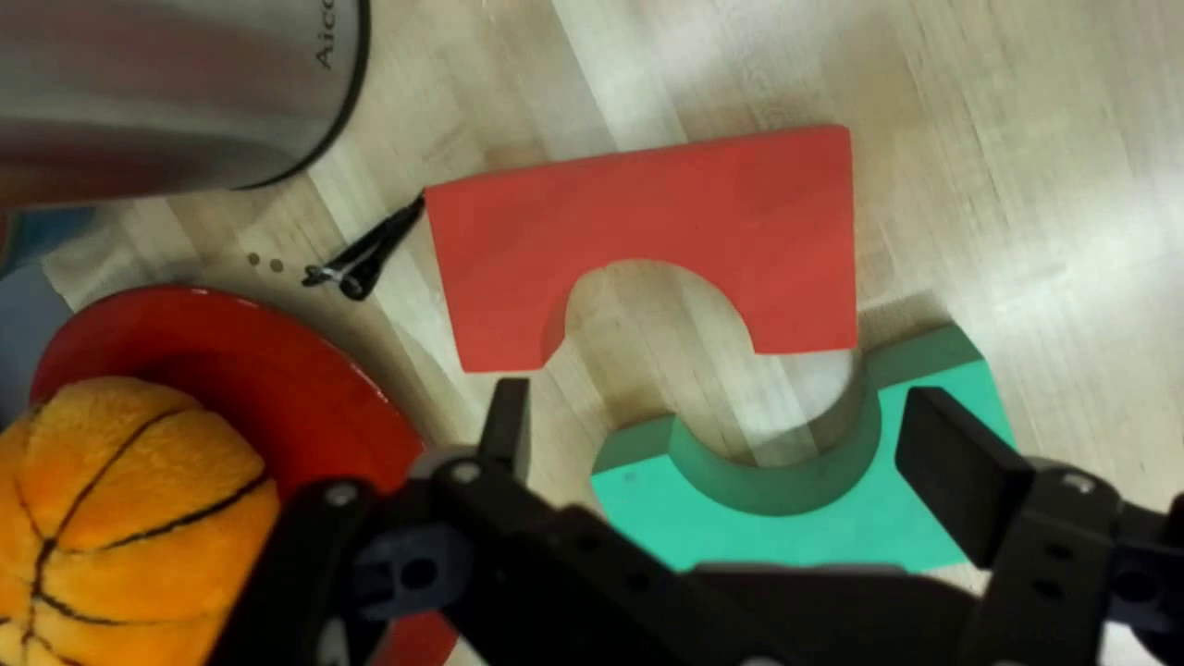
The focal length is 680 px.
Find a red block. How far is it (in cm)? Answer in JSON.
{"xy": [647, 212], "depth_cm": 23.7}
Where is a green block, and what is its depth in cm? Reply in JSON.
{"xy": [787, 533], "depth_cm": 26.3}
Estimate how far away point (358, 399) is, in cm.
31.5
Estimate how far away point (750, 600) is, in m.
0.088
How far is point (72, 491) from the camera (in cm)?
27.2
